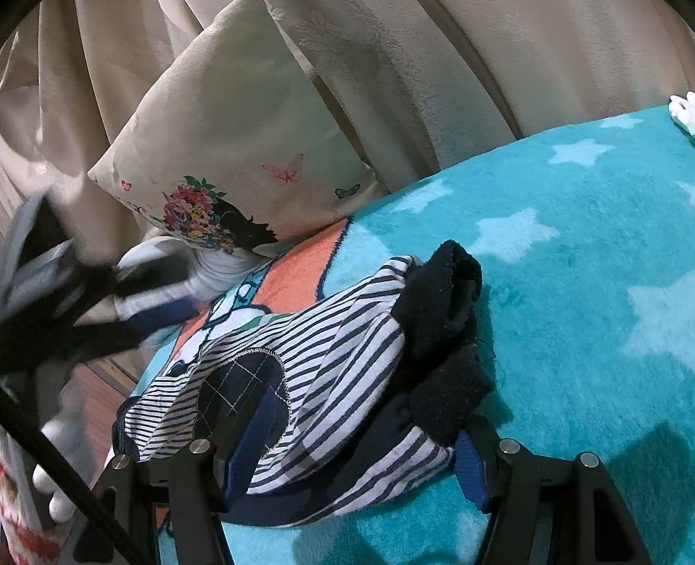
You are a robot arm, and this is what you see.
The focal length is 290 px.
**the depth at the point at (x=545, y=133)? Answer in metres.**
0.21 m.

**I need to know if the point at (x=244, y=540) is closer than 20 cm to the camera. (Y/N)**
Y.

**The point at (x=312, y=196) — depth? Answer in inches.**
12 in.

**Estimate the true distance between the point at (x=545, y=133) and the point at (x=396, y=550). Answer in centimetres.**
33 cm.

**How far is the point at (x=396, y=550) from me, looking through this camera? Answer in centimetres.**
7 cm.

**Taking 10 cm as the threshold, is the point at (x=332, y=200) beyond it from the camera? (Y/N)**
Y.

